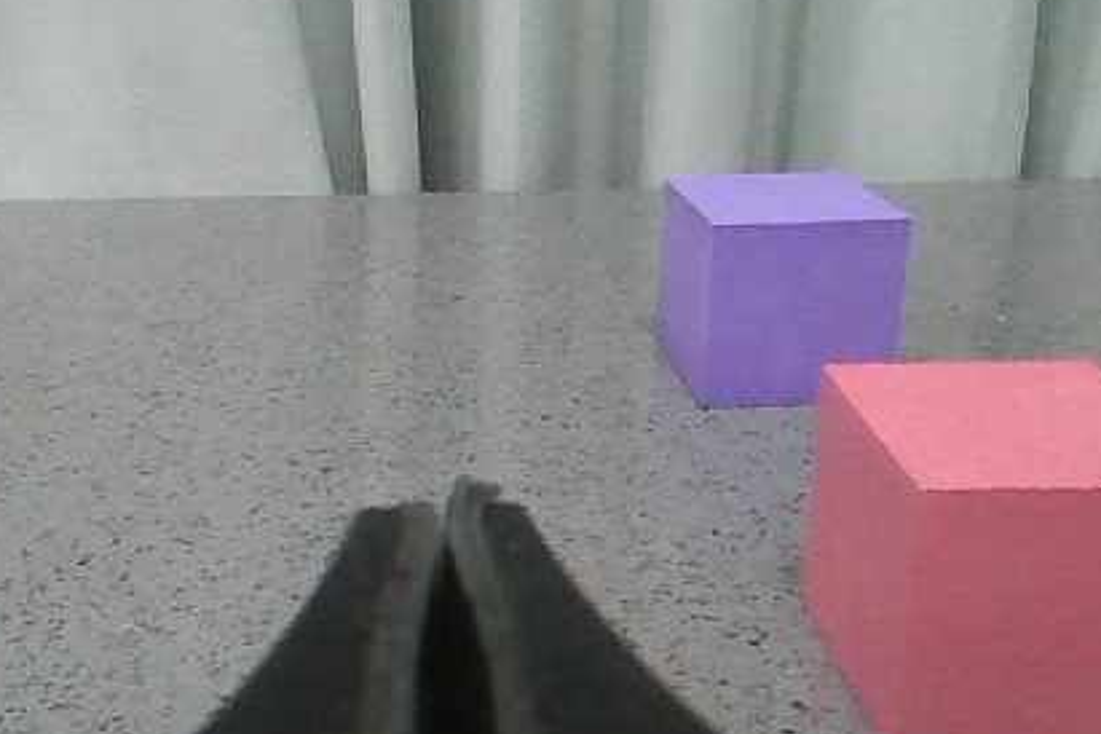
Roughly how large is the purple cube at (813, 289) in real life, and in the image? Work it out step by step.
Physical span: about 8.0 cm
Endpoints: (660, 289), (904, 289)
Apparent span = 904 - 660 = 244 px
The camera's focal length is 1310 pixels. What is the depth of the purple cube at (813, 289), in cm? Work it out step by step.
Distance = focal length * physical span / apparent span = 1310 * 8.0 / 244 = 43.0 cm
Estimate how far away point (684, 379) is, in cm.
42.8
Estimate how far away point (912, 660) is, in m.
0.245
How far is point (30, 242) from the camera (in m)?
0.587
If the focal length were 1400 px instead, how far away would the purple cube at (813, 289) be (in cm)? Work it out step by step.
Distance = focal length * physical span / apparent span = 1400 * 8.0 / 244 = 45.9 cm
